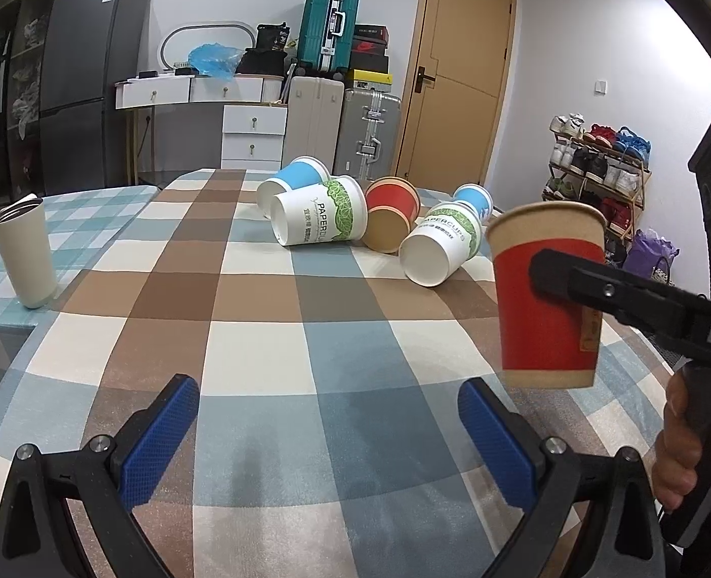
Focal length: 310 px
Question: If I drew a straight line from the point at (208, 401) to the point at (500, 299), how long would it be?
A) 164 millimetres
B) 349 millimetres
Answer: A

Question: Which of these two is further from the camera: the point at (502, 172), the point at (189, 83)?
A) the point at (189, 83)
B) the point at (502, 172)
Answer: B

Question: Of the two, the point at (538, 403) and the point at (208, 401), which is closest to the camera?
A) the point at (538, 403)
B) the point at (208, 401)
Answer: B

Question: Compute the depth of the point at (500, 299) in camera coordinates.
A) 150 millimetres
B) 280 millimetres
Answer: A

